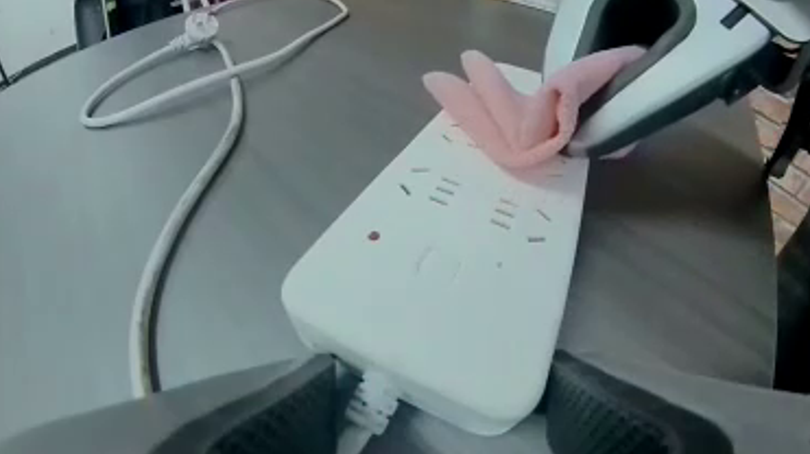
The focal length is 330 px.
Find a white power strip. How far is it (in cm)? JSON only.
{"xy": [437, 280], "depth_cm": 10.2}
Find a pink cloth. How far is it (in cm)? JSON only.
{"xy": [516, 129], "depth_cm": 14.6}
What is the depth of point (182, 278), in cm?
12.1
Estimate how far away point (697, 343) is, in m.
0.118
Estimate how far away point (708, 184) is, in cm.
20.3
